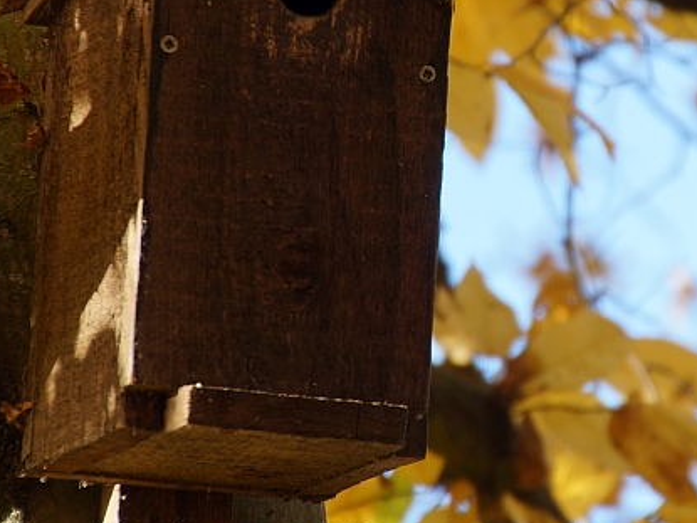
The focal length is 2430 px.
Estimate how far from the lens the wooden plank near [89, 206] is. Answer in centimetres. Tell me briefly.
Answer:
Close to 106.4 cm.
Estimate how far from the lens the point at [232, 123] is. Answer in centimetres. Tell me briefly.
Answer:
Close to 103.8 cm.
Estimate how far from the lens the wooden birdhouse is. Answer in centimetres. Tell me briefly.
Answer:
Close to 104.1 cm.
